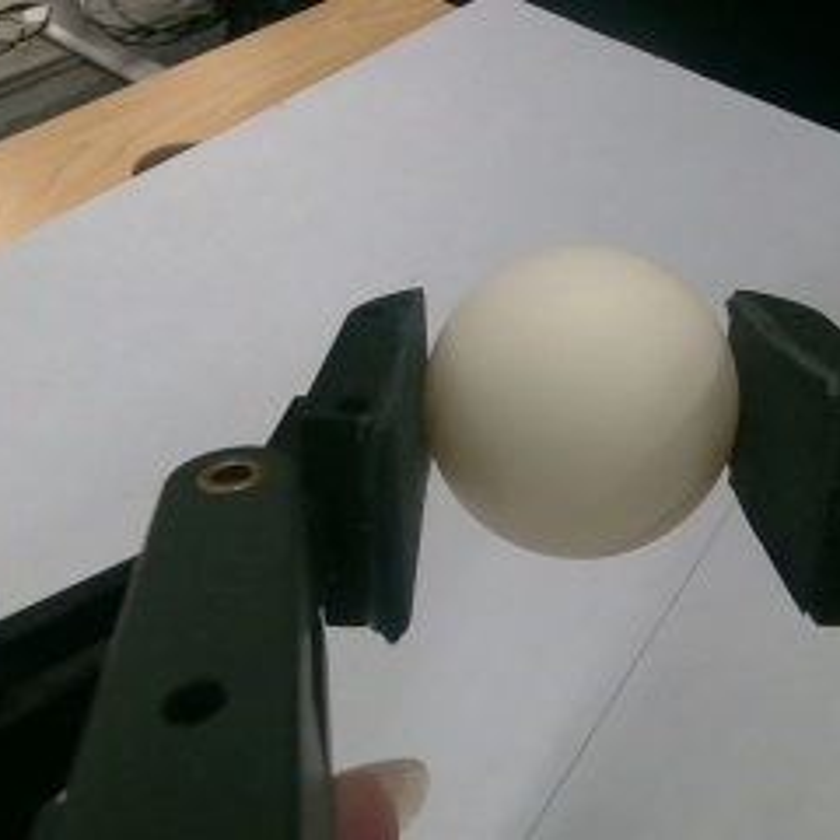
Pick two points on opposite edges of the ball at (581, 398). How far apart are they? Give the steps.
Real size ≈ 4.5 cm
Endpoints: (581, 246), (581, 558)
Size in the image = 558 − 246 = 312 px
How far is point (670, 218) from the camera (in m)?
0.37
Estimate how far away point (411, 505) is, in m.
0.09
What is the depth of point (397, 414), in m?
0.09
